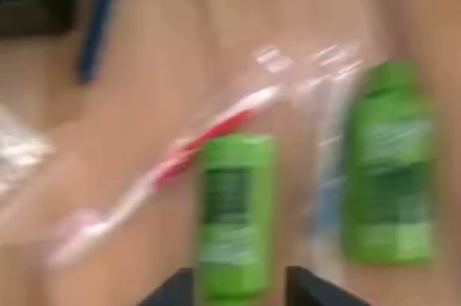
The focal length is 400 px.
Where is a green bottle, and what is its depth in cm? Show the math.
Pixel: (391, 140)
Edge pixels: (344, 163), (433, 163)
Span in the image = 433 - 344 = 89 px
Real span ≈ 3.8 cm
Depth = focal length × real span / span in the image = 400 × 3.8 / 89 = 17.1 cm
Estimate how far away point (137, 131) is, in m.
0.241
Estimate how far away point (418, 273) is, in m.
0.192
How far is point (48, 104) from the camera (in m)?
0.260
